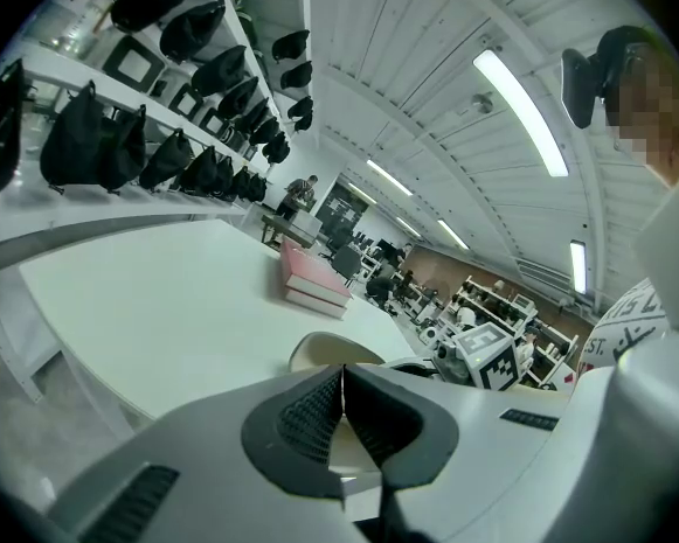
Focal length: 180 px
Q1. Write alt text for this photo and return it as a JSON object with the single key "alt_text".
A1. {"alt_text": "Fisheye view over a dark-tipped gripper facing a pale table with a red book-like object, in a busy workshop with black bag-like items on shelves."}

Q2. What's the camera depth reading for the case @ 332,352?
A2. 0.25 m

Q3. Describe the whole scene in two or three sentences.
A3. A wide, fisheye view from behind a gripper shows a large workshop-like room with a white ceiling and long strip lights. A pale table holds a thick red book-like object and a light-coloured rounded item, and shelves on the left are lined with many black items that look like bags. Several people, chairs and cluttered shelves are visible in the background, and part of a person is close by on the right.

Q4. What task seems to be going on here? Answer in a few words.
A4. Handling tabletop objects with a gripper

